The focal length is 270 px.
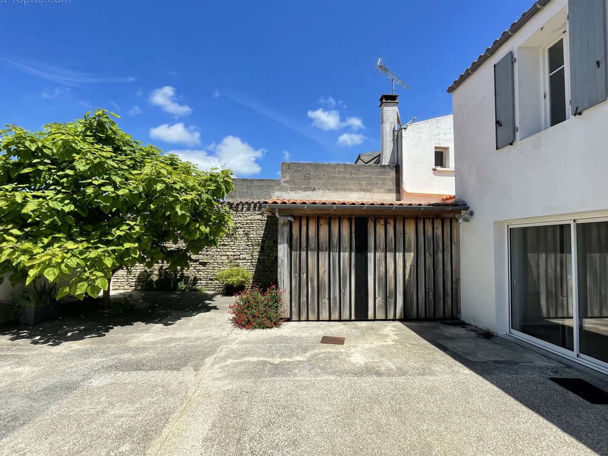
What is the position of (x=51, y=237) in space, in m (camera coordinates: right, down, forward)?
(-4.62, 0.19, 5.02)

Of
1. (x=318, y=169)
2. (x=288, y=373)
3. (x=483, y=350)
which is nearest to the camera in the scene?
(x=288, y=373)

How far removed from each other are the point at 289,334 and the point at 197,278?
6276mm

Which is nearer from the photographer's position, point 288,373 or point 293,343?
point 288,373

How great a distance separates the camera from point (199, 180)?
6.33 m

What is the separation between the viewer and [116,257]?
212 inches

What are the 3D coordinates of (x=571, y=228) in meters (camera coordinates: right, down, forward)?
(3.95, 0.02, 4.03)

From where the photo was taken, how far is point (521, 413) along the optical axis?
107 inches

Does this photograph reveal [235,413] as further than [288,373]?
No

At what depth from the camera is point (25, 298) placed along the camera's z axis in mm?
5977

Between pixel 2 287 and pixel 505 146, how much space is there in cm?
1063

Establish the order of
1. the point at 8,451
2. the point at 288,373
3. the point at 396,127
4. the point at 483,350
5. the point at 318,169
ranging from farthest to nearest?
the point at 396,127 → the point at 318,169 → the point at 483,350 → the point at 288,373 → the point at 8,451

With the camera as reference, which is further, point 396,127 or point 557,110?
point 396,127

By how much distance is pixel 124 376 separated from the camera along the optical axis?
11.9 feet

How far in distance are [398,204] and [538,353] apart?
3433 millimetres

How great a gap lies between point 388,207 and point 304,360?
11.4 feet

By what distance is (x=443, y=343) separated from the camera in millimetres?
4795

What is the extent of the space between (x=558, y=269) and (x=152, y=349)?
22.2 feet

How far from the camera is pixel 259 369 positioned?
3789 millimetres

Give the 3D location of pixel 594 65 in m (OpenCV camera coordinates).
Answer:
(3.66, -2.04, 3.50)

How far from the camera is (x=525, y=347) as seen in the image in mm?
4524

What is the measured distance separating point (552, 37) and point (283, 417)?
6823 millimetres

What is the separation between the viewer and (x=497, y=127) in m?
5.13
